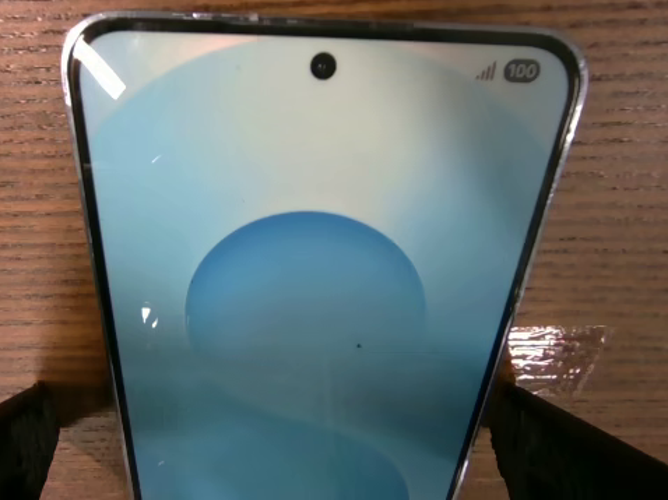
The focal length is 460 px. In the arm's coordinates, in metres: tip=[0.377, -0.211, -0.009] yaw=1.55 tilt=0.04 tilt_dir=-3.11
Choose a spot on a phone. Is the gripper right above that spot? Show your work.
Phone: at (322, 157)
Where the gripper would land: (275, 410)
Gap right in the image: about 0.007 m
Gap up in the image: about 0.055 m
Image right, in the arm's axes = (cos(yaw), sin(yaw)) = (cos(1.55), sin(1.55)) = (0.021, 1.000)
Image up, in the arm's axes = (-sin(yaw), cos(yaw)) = (-1.000, 0.021)
Move = gap right * image right + gap up * image up = 0.007 * (0.021, 1.000) + 0.055 * (-1.000, 0.021) = (-0.055, 0.008) m
Goal = tip + move = (0.377, -0.211) + (-0.055, 0.008) = (0.322, -0.203) m
Length of the move = sqrt((-0.055)^2 + 0.008^2) = 0.056 m
Lined up (within 0.02 m)? 0.056 >= 0.02, so no
